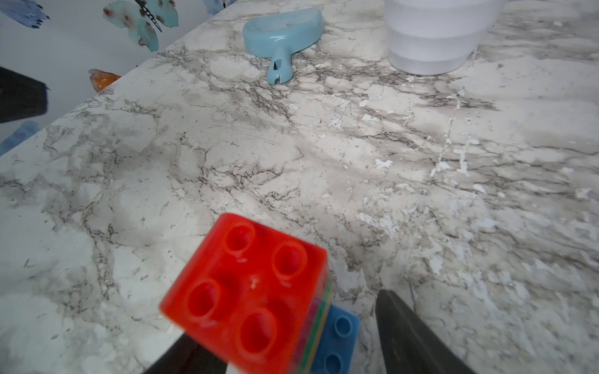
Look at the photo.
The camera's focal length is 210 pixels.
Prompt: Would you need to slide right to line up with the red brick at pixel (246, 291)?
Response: No

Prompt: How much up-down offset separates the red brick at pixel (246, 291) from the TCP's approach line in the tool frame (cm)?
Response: Roughly 3.2 cm up.

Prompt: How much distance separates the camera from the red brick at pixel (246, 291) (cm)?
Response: About 6.4 cm.

